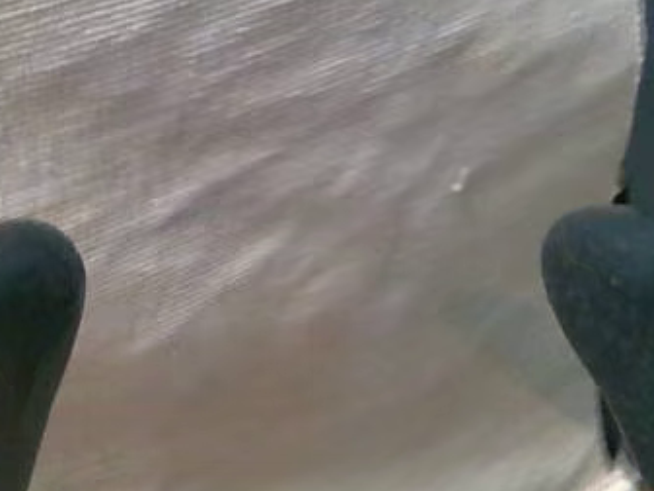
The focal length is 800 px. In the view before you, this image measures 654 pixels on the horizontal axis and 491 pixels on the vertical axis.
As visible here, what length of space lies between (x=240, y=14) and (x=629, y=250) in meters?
0.126

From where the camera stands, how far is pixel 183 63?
186 mm

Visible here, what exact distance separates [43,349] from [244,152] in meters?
0.128

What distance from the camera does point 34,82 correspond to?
165 millimetres

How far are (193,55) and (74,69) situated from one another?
1.18 inches

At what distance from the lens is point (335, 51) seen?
211 mm

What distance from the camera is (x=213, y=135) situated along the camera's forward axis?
200 millimetres

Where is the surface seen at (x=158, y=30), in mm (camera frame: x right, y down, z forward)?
(-39, -50, 177)

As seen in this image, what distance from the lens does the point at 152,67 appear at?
18.1cm

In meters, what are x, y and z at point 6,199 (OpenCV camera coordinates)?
(-0.072, -0.010, 0.173)

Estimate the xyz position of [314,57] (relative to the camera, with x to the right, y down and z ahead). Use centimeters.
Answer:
(-0.3, -5.0, 20.8)

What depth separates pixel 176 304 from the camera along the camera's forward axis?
0.216m

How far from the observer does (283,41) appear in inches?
7.84

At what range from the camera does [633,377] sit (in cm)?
9.0

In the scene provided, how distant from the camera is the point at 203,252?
21.4 centimetres

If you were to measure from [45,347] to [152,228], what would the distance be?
11.6 cm
